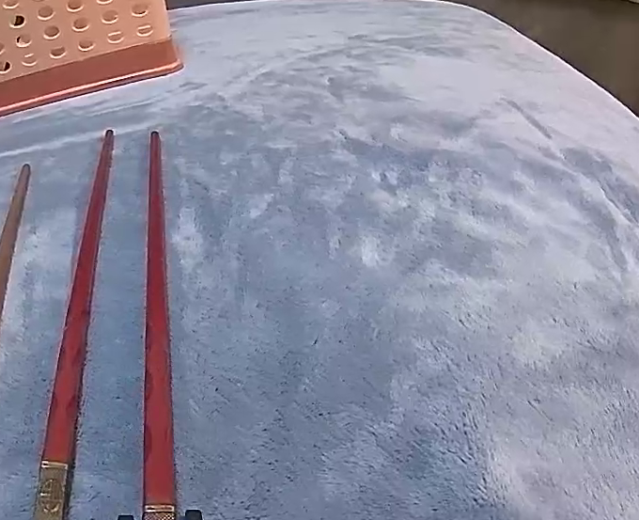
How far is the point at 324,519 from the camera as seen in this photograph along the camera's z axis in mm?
116

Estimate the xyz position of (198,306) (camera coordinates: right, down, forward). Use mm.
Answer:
(-36, 14, 172)

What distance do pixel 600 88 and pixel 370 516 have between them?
13.89 inches

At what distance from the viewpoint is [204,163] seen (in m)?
0.248

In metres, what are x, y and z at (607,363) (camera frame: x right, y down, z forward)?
(0.086, 0.024, 0.155)

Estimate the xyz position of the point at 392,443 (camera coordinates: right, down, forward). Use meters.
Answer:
(0.018, 0.042, 0.132)

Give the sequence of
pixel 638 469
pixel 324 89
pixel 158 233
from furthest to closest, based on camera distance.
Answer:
pixel 324 89 > pixel 158 233 > pixel 638 469

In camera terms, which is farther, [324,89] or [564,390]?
[324,89]

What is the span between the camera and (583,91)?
0.348m

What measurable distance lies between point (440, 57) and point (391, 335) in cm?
27.4

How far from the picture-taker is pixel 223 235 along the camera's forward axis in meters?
0.202

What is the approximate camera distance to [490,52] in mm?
401

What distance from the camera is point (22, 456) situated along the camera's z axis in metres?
0.127

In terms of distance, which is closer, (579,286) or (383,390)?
(383,390)

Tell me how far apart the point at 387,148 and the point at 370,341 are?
12.1cm

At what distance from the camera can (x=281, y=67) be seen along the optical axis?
35.6 cm

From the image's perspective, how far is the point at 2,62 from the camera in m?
0.325

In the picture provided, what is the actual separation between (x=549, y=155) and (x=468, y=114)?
51 mm

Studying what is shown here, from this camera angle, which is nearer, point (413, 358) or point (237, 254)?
point (413, 358)

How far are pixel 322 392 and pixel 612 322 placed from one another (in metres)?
0.098

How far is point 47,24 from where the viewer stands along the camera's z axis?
1.053 ft

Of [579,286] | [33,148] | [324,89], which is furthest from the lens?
[324,89]

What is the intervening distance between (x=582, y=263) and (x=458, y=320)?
0.202ft
